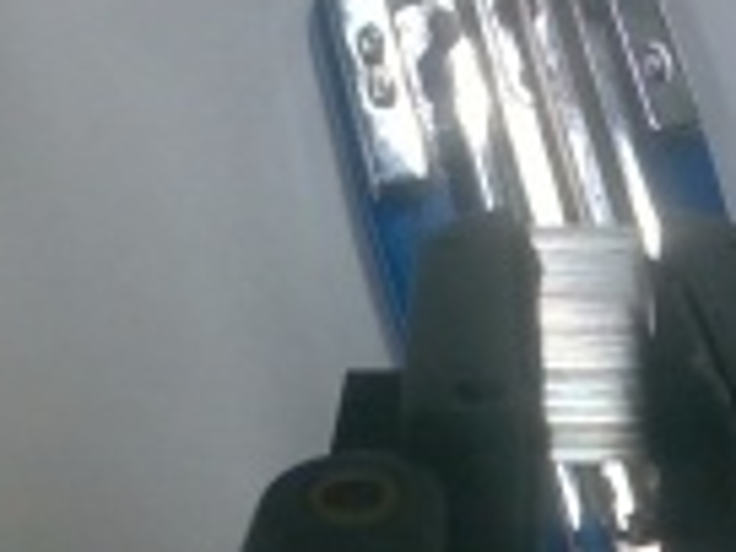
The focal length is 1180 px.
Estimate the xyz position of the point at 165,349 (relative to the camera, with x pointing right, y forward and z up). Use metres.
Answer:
(-0.031, 0.188, -0.011)

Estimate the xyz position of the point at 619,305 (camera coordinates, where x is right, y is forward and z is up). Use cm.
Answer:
(2.1, 9.5, -0.2)

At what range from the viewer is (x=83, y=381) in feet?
0.611

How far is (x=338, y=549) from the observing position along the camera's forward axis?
0.216 feet

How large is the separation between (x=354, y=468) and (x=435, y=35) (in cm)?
11.9

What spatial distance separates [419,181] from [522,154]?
19 millimetres

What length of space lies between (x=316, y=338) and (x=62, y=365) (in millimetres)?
39

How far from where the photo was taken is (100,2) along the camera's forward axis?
0.207 m

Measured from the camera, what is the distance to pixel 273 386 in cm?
18.5

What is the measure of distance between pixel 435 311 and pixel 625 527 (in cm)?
5.4

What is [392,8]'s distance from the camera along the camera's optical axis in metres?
0.187

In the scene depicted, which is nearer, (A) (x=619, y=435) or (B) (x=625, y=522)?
(A) (x=619, y=435)

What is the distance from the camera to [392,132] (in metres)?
0.181

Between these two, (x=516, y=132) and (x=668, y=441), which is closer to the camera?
(x=668, y=441)

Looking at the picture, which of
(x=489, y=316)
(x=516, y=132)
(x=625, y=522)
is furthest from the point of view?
(x=516, y=132)

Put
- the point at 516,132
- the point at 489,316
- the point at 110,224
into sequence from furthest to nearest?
the point at 110,224 → the point at 516,132 → the point at 489,316

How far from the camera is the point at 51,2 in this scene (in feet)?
0.681

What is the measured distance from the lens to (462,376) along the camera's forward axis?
80 millimetres

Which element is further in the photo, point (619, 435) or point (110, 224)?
point (110, 224)

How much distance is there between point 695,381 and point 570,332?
1.5cm

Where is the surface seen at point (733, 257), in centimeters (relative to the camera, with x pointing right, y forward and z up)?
(2.9, 9.1, 0.1)

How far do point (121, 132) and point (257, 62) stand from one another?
0.025m

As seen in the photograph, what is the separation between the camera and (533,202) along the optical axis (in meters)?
0.165
